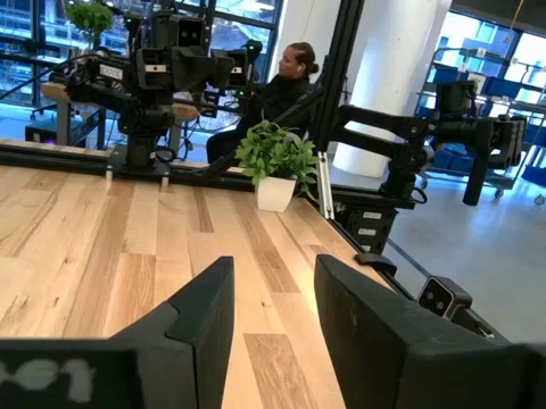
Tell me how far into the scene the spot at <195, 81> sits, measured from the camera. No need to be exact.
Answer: The spot at <195, 81> appears at a camera distance of 55 centimetres.
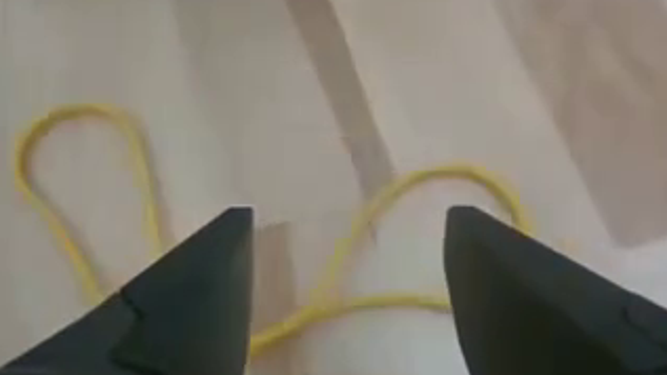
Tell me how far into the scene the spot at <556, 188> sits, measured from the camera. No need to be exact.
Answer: The spot at <556, 188> appears at a camera distance of 17 centimetres.
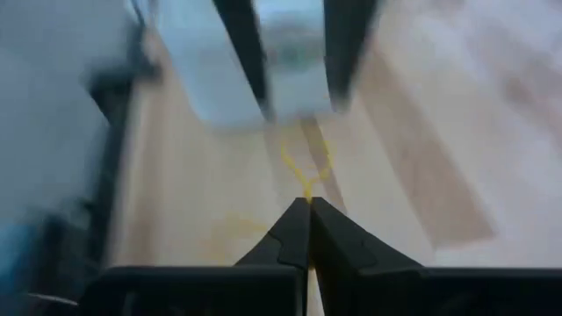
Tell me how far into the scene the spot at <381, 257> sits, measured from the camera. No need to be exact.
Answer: The spot at <381, 257> appears at a camera distance of 6 centimetres.
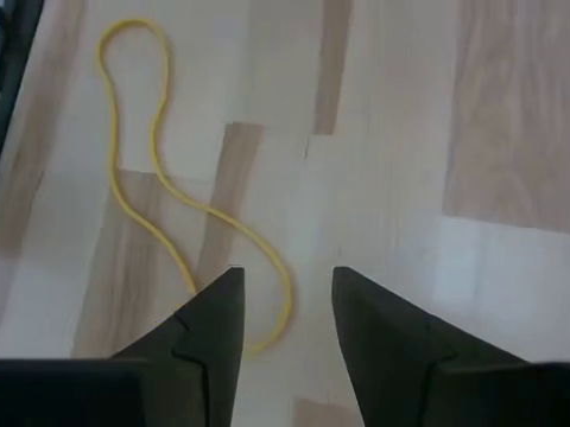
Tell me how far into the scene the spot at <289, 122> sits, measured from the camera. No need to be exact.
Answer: The spot at <289, 122> appears at a camera distance of 16 centimetres.
